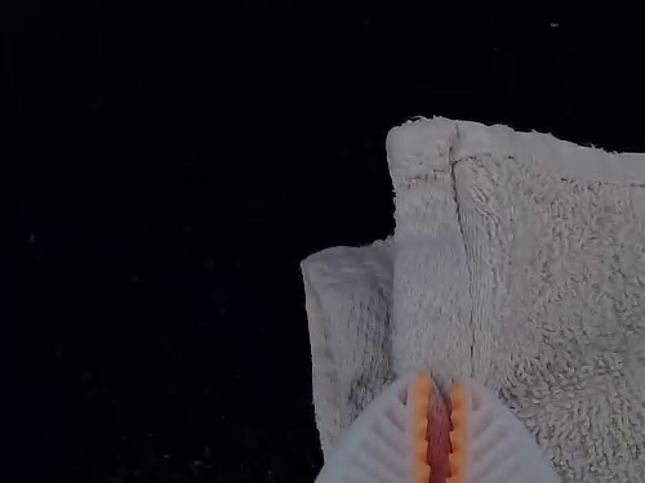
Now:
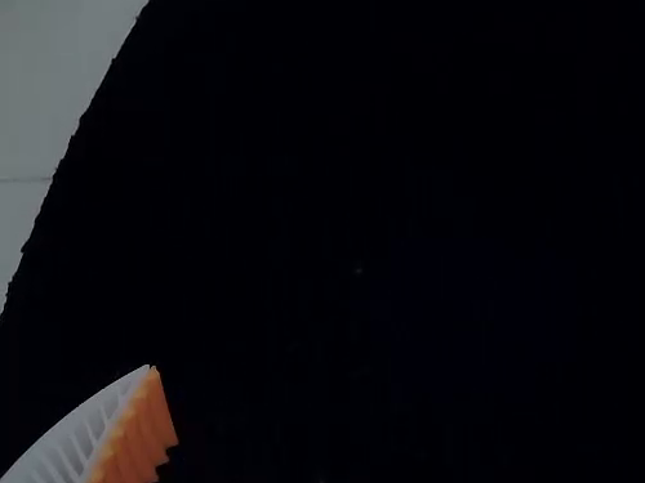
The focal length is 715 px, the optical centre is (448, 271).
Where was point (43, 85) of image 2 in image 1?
out of view
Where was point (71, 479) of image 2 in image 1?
on the gripper
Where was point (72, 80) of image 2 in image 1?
out of view
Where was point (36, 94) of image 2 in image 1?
out of view
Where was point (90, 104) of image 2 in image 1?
out of view
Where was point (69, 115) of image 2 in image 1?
out of view
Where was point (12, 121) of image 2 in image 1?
out of view
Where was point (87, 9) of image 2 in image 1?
out of view
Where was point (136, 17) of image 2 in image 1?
out of view
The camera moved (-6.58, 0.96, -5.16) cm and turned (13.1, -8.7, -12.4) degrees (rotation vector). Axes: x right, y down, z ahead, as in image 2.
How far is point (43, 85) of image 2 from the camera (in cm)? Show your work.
Match in image 1: out of view, so can't triangulate
Depth by eye ~ 32.8 cm
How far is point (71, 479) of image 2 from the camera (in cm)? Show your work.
Match in image 1: it moves with the camera, so can't triangulate
Depth by eye ~ 8.0 cm
